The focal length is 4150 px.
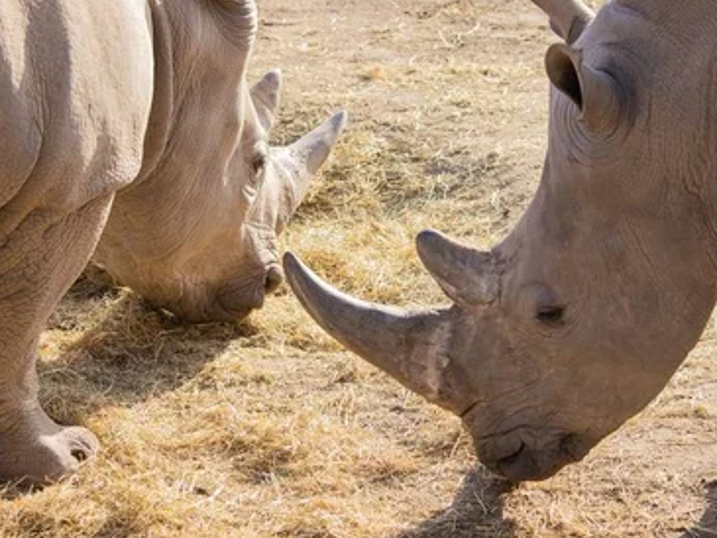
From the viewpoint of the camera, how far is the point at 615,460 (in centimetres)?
1321

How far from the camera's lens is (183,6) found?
44.2ft

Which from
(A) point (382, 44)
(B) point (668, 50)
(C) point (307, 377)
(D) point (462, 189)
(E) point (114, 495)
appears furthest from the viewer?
(A) point (382, 44)

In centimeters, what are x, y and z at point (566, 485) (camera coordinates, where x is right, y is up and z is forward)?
(64, -67, 1279)

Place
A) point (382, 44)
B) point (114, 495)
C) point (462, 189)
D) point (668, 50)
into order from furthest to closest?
point (382, 44) → point (462, 189) → point (114, 495) → point (668, 50)

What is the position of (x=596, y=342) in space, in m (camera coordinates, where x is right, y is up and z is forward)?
(0.64, -0.20, 11.12)

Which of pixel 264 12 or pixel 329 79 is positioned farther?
pixel 264 12

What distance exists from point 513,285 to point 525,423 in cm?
42

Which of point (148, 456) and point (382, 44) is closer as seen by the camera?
point (148, 456)

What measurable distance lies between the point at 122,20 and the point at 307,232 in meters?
5.42

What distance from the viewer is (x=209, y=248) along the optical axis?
15.1 metres

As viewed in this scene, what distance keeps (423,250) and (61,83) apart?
1.15 meters

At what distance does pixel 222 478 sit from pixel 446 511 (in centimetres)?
92

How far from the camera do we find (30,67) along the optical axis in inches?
457

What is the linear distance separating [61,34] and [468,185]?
6.97 m

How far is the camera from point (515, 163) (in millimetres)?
18823

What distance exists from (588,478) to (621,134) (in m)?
2.42

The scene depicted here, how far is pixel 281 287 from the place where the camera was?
16191 mm

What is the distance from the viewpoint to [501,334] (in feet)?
37.4

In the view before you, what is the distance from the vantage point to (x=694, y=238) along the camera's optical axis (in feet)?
35.8

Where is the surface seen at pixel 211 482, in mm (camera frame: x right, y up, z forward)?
(-464, -671, 13082)

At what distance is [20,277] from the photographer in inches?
494
